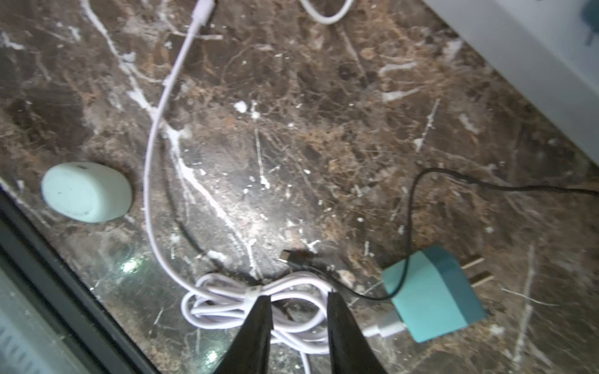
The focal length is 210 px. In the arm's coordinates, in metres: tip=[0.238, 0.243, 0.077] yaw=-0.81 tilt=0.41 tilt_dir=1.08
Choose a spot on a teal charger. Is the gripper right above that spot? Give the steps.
Teal charger: pixel (437, 304)
Going straight down, the gripper lands at: (311, 249)
Offset right in the picture ≈ 0.078 m
Offset up in the picture ≈ -0.018 m
Picture right, in the arm's axes = (cos(yaw), sin(yaw)) = (cos(-0.81), sin(-0.81)) = (0.689, -0.724)
Picture up, in the arm's axes = (-sin(yaw), cos(yaw)) = (0.724, 0.689)
Move = offset right * picture right + offset up * picture up = 0.078 * (0.689, -0.724) + (-0.018) * (0.724, 0.689) = (0.041, -0.069) m
Target = tip + move = (0.238, 0.243) + (0.041, -0.069) = (0.279, 0.174) m
Length of the move = sqrt(0.041^2 + (-0.069)^2) = 0.080 m
Lined up (within 0.02 m)? 0.080 >= 0.02, so no
